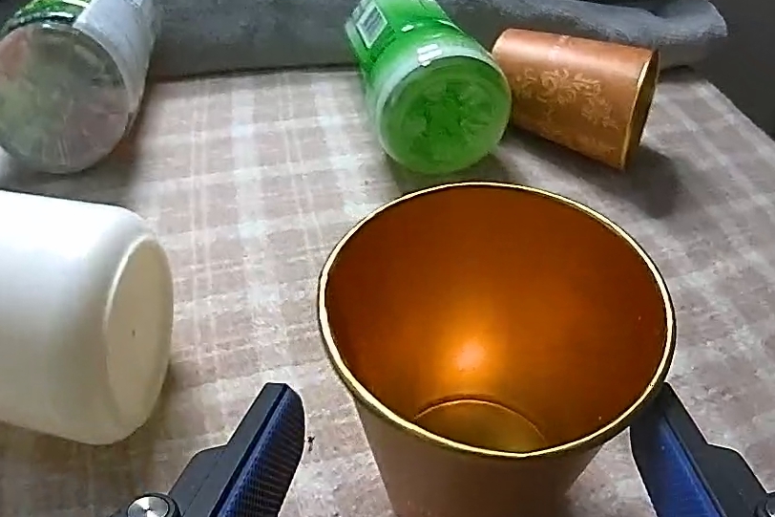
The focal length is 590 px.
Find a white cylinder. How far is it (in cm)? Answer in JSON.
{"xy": [14, 309], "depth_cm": 11.3}
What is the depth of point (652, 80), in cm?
31.9
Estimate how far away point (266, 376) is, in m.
0.186
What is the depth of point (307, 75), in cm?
33.6
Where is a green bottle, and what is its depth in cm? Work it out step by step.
Pixel: (439, 96)
Edge pixels: (367, 95), (489, 55)
Apparent size = √((489 - 367)² + (95 - 55)²) = 128 px
True size ≈ 5.7 cm
Distance from the camera = focal length · true size / apparent size = 590 · 5.7 / 128 = 26.3 cm
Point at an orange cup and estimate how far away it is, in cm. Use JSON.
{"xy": [582, 93], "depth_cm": 28.0}
